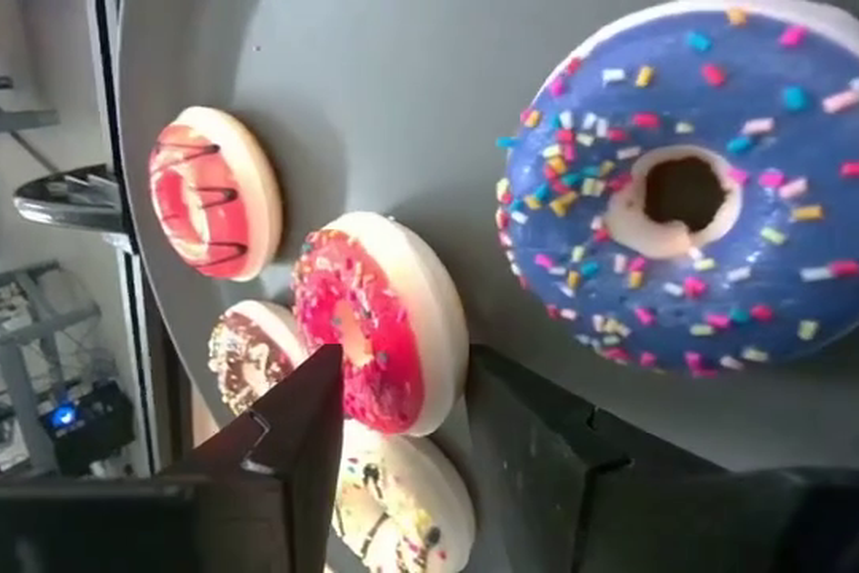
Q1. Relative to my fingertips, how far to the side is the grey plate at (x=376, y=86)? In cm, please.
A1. 0.8 cm left

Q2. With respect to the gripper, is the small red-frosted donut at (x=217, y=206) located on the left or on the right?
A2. Left

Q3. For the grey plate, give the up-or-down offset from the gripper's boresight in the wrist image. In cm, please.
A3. 5.6 cm up

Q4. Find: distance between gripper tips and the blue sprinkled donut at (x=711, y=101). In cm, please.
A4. 7.1 cm

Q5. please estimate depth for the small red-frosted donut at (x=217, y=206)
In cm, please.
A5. 13.5 cm

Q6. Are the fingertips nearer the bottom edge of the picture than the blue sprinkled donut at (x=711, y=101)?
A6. Yes

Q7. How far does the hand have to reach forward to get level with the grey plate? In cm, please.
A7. 1.7 cm

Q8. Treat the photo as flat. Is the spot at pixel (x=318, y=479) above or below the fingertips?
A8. Below

